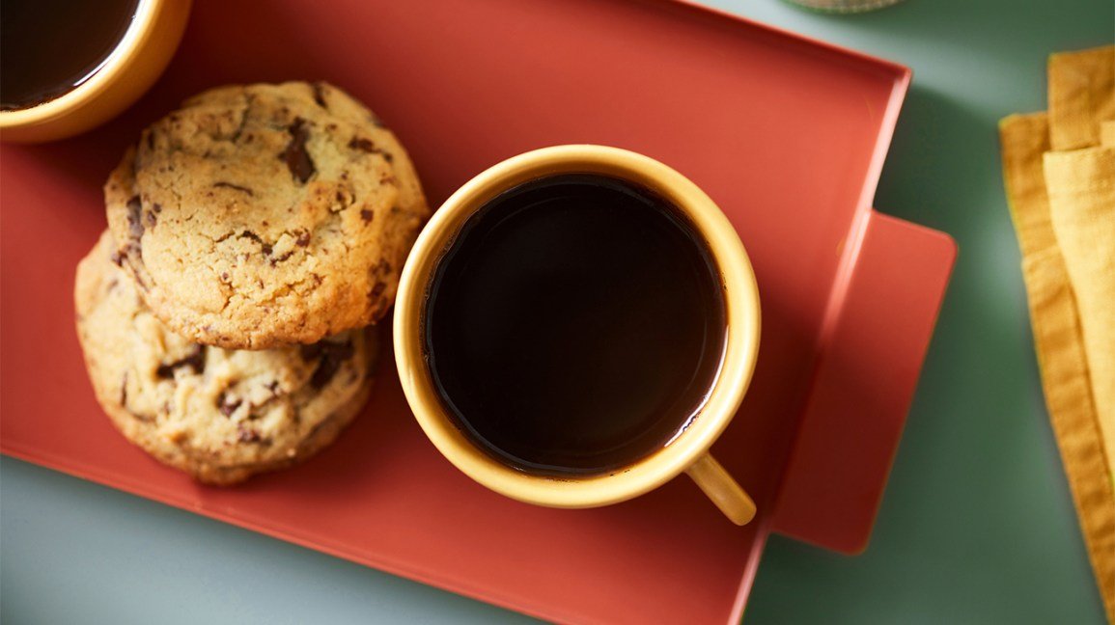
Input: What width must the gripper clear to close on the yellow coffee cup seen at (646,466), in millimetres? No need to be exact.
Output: About 87 millimeters.
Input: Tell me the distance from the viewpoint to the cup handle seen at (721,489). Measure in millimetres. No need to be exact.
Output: About 319 millimeters.
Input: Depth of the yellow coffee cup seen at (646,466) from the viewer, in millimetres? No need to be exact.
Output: About 317 millimeters.
